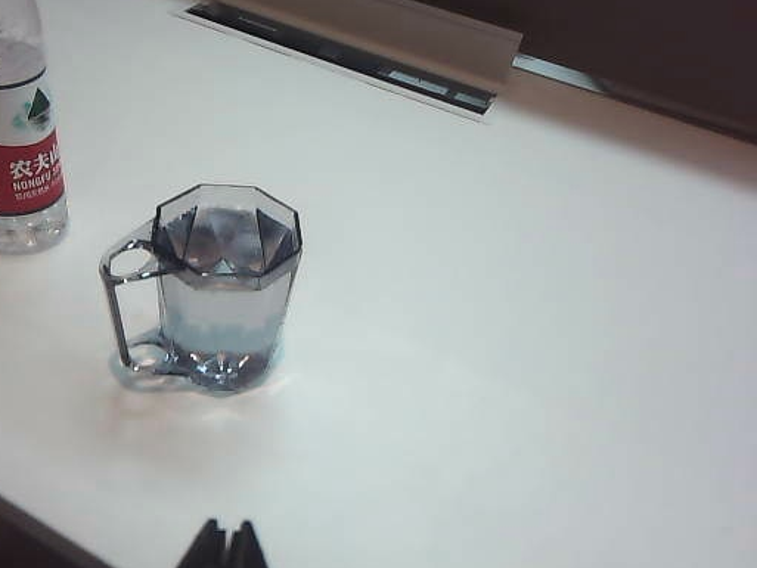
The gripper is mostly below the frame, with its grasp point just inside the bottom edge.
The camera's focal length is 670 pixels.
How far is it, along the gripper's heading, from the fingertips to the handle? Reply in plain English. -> About 24.4 cm along the axis.
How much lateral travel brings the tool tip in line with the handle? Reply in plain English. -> Approximately 7.8 cm left.
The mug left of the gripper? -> Yes
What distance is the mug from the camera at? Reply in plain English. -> Somewhere near 39.1 cm.
